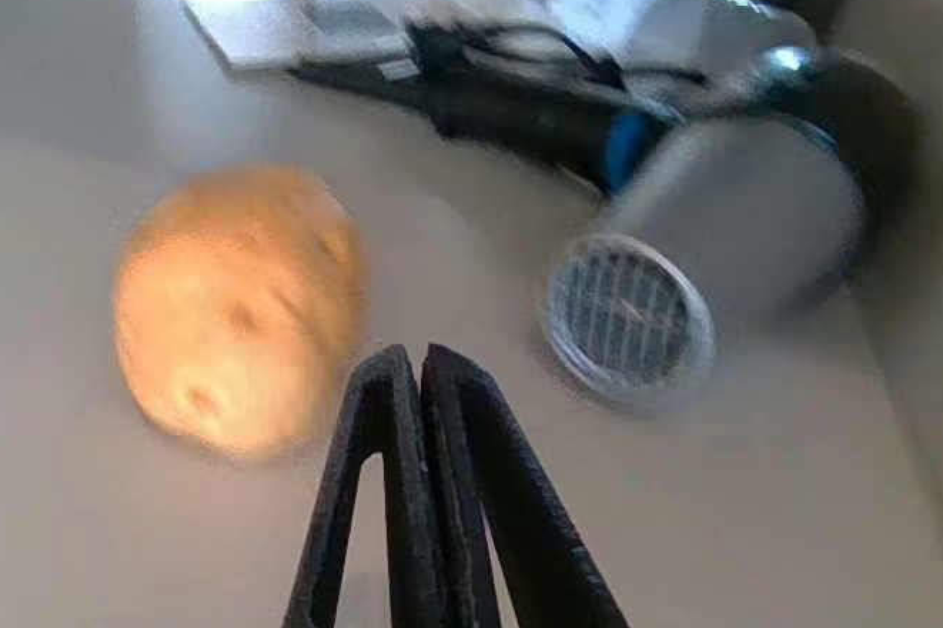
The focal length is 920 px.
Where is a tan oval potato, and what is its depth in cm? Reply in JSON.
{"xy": [238, 284], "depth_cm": 21.0}
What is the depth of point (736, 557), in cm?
24.3
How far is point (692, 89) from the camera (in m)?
0.408
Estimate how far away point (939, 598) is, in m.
0.240
